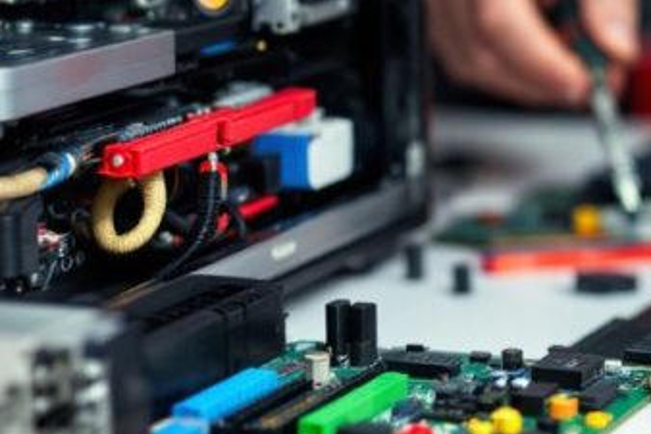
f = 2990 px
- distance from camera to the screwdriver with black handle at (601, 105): 1407 mm.
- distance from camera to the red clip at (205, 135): 1051 mm.
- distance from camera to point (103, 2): 1117 mm.
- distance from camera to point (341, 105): 1240 mm.
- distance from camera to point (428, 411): 959 mm.
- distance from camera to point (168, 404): 957 mm.
